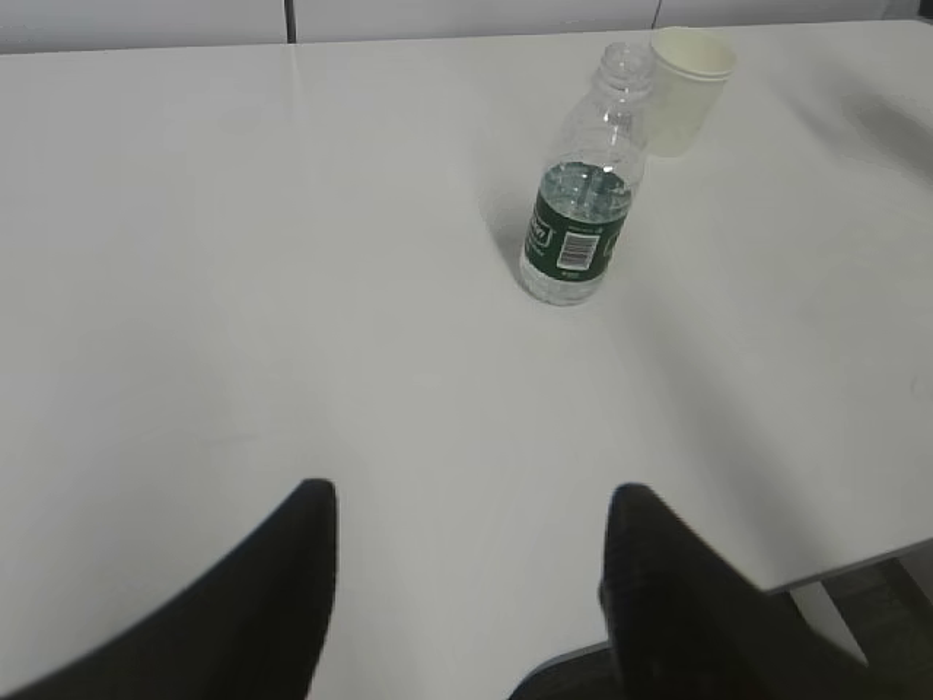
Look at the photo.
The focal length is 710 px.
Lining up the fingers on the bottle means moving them 6.4 cm to the right and 1.5 cm up.
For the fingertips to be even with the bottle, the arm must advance 29.5 cm.
